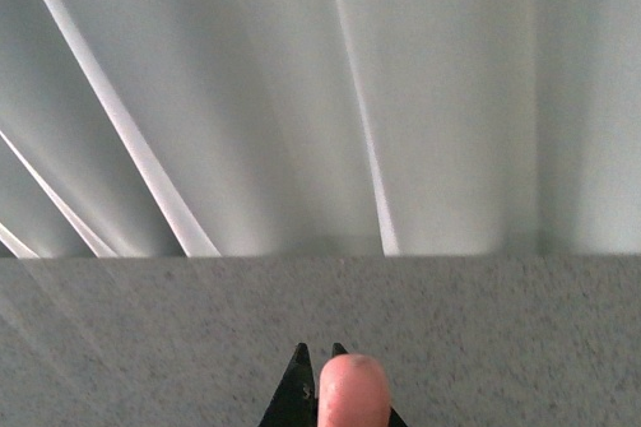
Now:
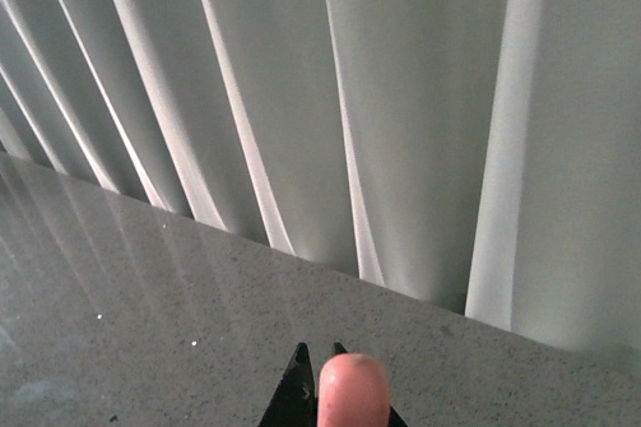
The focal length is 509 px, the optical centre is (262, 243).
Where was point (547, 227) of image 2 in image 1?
[176, 149]
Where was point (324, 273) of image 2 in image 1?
[62, 264]
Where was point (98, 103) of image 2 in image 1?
out of view
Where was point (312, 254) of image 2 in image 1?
[50, 250]
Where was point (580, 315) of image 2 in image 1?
[254, 220]
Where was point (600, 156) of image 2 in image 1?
[169, 70]
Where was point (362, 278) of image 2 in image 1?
[96, 256]
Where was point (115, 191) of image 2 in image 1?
out of view
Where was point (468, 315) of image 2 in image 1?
[185, 255]
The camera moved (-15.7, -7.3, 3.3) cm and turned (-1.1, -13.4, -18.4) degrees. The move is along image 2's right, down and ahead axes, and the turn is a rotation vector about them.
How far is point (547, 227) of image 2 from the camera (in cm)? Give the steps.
Same point in image 1: (176, 149)
Lens distortion: small
With the camera's turn undone = (176, 149) rotated by (1.1, 13.4, 18.4) degrees = (329, 136)
Shift in x = 329 - 547 = -218 px
Pixels from centre = 329 - 262 = 67 px
Depth = (focal length * move right - pixels from centre * move ahead) / shift = (509 * (-15.7) - 67 * 3.3) / (-218) = (-7991.3 - 221.1) / (-218) = -8212.4 / (-218) = 37.7 cm
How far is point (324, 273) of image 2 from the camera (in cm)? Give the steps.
Same point in image 1: (62, 264)
Lens distortion: small
With the camera's turn undone = (62, 264) rotated by (1.1, 13.4, 18.4) degrees = (193, 211)
Shift in x = 193 - 324 = -131 px
Pixels from centre = 193 - 262 = -69 px
Depth = (focal length * move right - pixels from centre * move ahead) / shift = (509 * (-15.7) - (-69) * 3.3) / (-131) = (-7991.3 - (-227.7)) / (-131) = -7763.6 / (-131) = 59.3 cm
